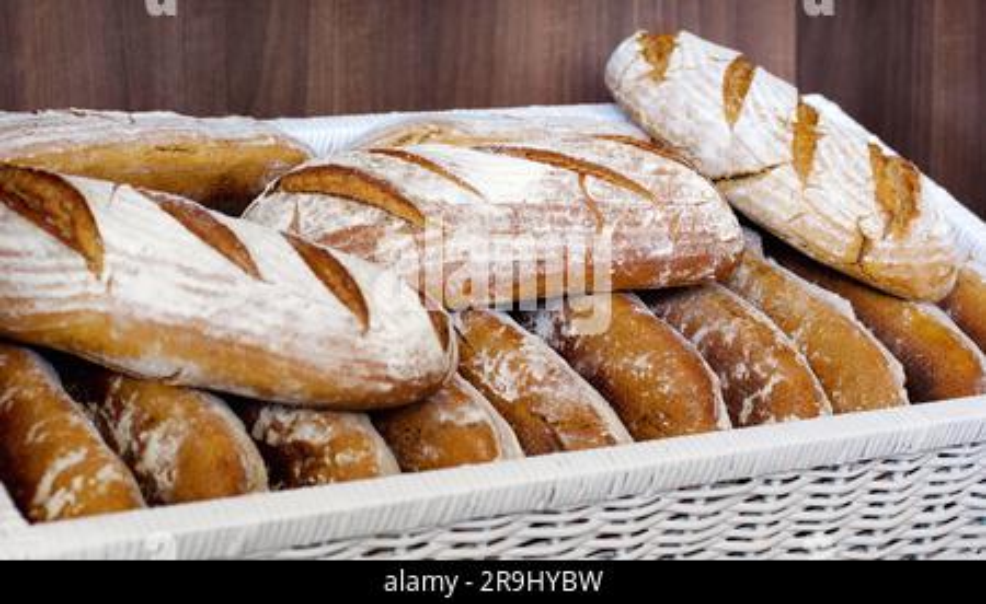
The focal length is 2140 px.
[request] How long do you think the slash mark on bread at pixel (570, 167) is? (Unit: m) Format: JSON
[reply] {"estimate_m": 0.11}
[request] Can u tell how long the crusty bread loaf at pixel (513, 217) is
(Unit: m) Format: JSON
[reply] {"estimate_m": 0.30}
